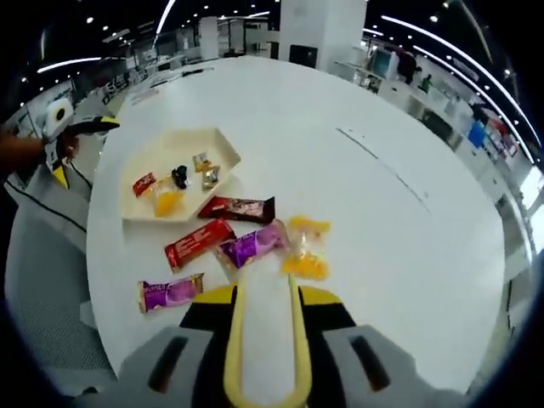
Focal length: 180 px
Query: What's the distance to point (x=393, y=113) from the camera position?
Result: I'd say 52.6 cm.
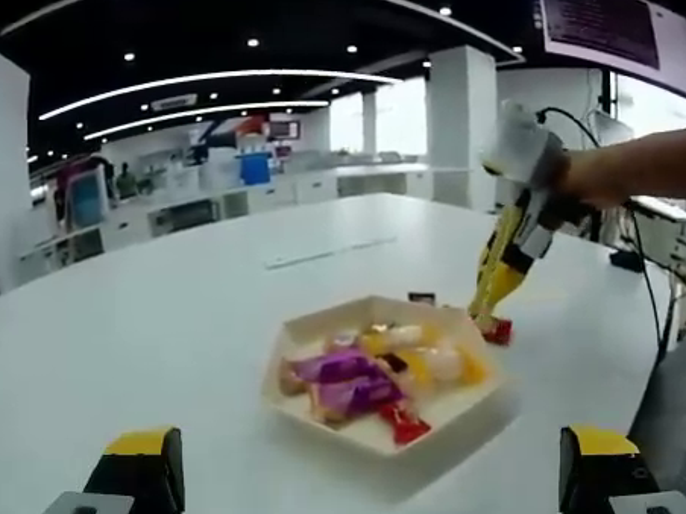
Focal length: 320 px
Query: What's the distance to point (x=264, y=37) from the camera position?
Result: I'd say 367.6 cm.
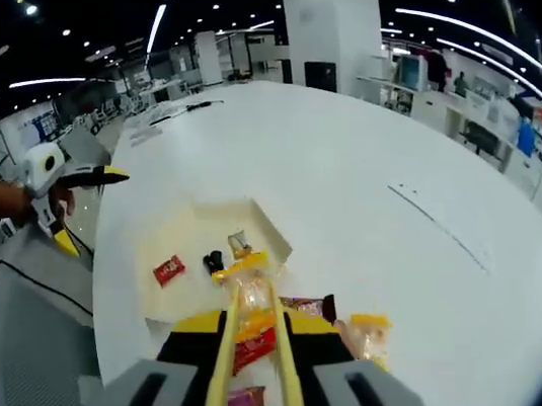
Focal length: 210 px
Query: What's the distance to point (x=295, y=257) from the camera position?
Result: I'd say 28.0 cm.
